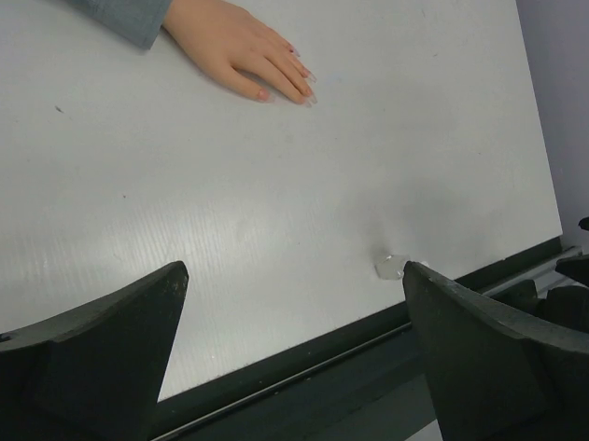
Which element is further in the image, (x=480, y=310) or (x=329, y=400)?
(x=329, y=400)

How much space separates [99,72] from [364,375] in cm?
42.9

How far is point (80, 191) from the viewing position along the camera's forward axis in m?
0.316

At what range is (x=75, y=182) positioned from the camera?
0.315 meters

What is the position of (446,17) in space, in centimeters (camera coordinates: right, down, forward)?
(25.0, -33.4, 59.8)

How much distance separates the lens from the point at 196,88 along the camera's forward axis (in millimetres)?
376

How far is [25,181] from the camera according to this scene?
0.976 feet

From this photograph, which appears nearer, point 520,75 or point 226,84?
point 226,84

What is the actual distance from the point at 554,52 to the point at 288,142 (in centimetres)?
63.3

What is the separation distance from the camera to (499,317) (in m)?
0.089

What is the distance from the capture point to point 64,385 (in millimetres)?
72

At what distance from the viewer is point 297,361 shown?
402 mm

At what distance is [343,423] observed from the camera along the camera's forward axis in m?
0.415

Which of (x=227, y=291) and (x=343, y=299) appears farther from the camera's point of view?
(x=343, y=299)

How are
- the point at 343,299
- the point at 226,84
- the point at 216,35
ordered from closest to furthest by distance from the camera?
the point at 216,35, the point at 226,84, the point at 343,299

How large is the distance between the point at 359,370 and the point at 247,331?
156mm

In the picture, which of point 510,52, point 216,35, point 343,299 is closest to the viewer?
point 216,35

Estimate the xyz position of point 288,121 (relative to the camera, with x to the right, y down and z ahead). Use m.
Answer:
(-0.006, -0.115, 0.427)

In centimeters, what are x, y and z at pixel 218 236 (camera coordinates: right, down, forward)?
(-7.7, 1.6, 37.2)

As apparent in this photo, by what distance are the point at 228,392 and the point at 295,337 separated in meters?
0.089

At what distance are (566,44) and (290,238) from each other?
2.263ft

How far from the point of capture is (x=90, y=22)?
0.332m

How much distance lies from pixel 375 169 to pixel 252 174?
177mm
